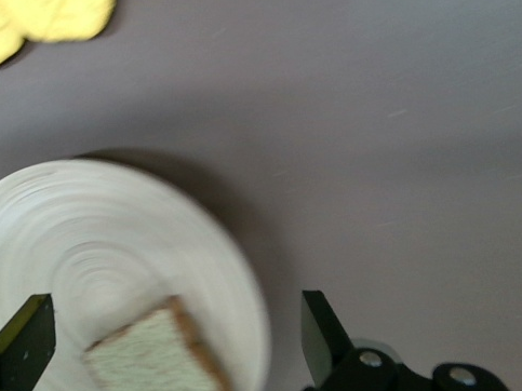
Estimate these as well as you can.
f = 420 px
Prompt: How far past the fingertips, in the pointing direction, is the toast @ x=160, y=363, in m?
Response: about 0.188 m

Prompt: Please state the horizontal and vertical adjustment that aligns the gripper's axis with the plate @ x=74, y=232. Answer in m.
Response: left: 0.107 m / down: 0.043 m

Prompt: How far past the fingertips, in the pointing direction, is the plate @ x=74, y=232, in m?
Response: about 0.213 m

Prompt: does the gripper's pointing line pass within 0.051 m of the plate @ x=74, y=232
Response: no

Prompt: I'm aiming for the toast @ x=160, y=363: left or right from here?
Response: left

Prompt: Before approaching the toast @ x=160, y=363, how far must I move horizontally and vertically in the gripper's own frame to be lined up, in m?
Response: left: 0.028 m / down: 0.154 m

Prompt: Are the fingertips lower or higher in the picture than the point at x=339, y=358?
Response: higher

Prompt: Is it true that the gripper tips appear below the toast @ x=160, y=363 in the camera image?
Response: no

